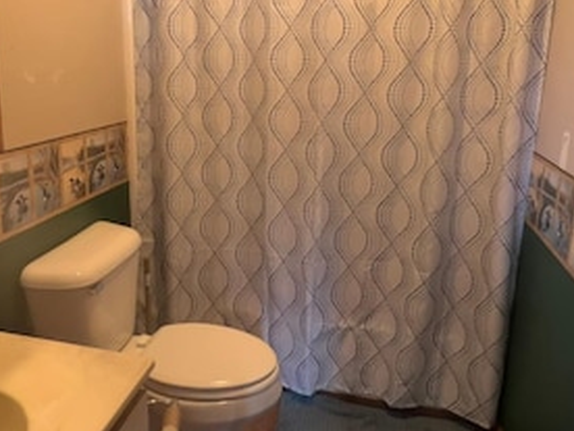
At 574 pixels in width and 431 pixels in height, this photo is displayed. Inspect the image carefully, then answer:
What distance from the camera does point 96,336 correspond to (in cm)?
141

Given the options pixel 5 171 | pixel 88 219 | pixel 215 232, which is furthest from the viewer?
pixel 215 232

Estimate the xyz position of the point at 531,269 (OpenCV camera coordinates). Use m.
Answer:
(0.73, 0.16, 1.71)

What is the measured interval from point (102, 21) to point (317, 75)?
713 mm

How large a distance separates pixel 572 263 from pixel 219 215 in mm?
1120

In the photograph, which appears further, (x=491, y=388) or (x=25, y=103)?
(x=491, y=388)

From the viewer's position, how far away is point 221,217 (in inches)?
77.2

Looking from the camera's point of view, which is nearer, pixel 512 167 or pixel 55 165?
pixel 55 165

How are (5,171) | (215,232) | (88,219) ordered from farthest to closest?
(215,232)
(88,219)
(5,171)

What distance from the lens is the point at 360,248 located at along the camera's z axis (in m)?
1.91

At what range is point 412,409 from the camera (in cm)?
212

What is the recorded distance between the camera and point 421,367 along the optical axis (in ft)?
6.65

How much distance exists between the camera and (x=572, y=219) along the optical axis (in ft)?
4.47

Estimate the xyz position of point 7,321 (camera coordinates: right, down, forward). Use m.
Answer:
(-0.72, 0.27, 1.33)

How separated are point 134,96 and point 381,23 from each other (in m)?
0.87

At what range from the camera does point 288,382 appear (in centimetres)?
215

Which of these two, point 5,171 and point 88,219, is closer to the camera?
point 5,171

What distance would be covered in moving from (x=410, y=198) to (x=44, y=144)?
1.16m

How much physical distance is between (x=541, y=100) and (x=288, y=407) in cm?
140

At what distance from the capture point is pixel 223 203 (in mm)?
1938

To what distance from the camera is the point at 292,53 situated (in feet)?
5.68

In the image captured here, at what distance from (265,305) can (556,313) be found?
96cm

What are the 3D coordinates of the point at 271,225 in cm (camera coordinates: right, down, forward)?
(-7, 3, 193)
